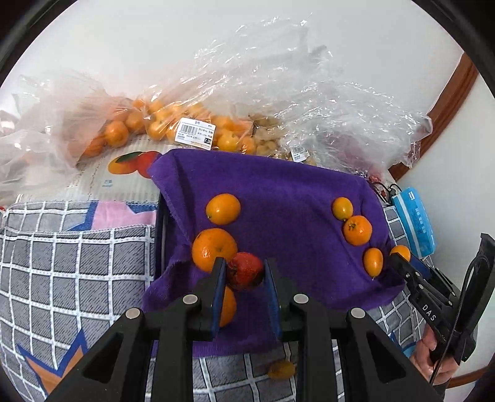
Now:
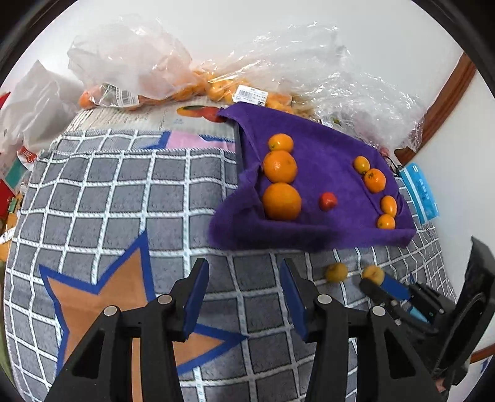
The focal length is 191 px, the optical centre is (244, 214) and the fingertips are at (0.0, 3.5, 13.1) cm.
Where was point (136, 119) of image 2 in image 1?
[70, 184]
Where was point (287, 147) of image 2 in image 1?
[228, 215]
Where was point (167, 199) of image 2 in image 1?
[94, 298]
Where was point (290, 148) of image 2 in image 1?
[235, 213]
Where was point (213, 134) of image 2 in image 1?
[143, 200]
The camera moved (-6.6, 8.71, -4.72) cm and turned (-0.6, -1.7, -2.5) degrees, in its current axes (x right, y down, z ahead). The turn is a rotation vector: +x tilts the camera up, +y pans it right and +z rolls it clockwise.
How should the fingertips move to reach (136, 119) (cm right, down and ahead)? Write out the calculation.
In image 1: (70, 184)
Lens distortion: too large to triangulate
Depth by eye ~ 22.4 cm
Right of the camera ~ -15.9 cm
Down from the camera ~ -14.0 cm
Offset = (right, down, depth) - fingertips = (-15.9, -14.0, 22.4) - (0.0, 3.5, 13.1) = (-15.9, -17.5, 9.3) cm
Would the fingertips close on that exact spot? no
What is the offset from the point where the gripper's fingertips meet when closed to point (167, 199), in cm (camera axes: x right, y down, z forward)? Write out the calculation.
In image 1: (94, 298)
Lens distortion: too large to triangulate
Depth by eye ~ 17.8 cm
Right of the camera ~ -7.6 cm
Down from the camera ~ -1.5 cm
Offset = (right, down, depth) - fingertips = (-7.6, -1.5, 17.8) - (0.0, 3.5, 13.1) = (-7.6, -5.0, 4.7) cm
Would the fingertips close on that exact spot? no
